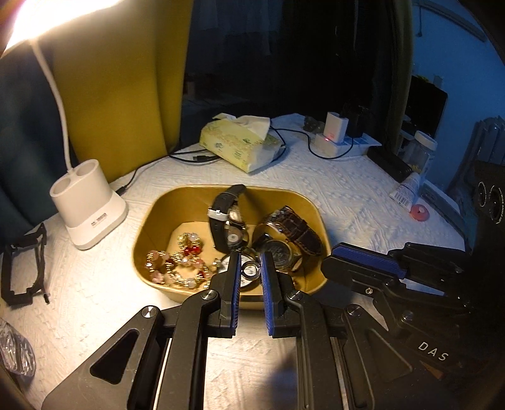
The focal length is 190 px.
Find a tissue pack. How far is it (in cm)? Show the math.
Pixel: (227, 138)
Opposite edges: (227, 161), (247, 127)
Apparent size = sqrt((247 - 227)^2 + (161 - 127)^2) = 39 px
Actual size: about 6.5 cm
Depth = focal length * actual size / apparent size = 190 * 6.5 / 39 = 31.7 cm
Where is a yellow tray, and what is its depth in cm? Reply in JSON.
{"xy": [179, 211], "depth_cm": 21.0}
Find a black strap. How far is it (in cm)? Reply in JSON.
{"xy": [227, 198], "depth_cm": 15.8}
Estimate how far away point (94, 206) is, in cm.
21.3
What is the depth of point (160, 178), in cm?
30.0
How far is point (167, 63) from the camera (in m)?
0.224
